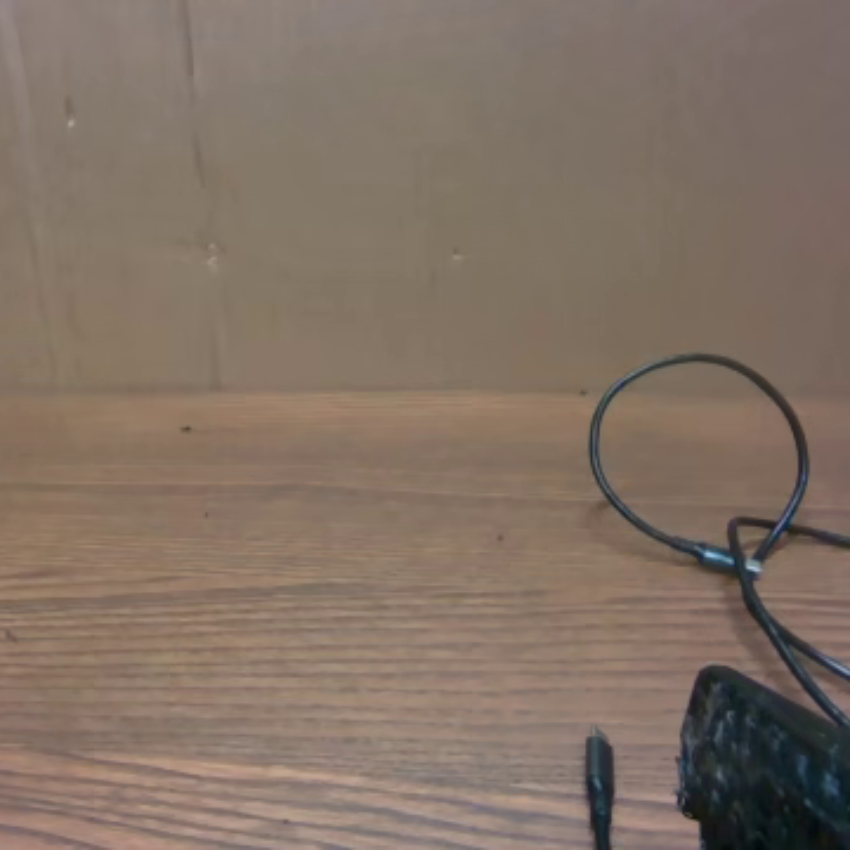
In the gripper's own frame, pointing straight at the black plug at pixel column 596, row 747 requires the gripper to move down.
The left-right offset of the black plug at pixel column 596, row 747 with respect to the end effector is 4.4 inches right.
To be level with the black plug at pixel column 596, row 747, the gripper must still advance 6.0 inches.
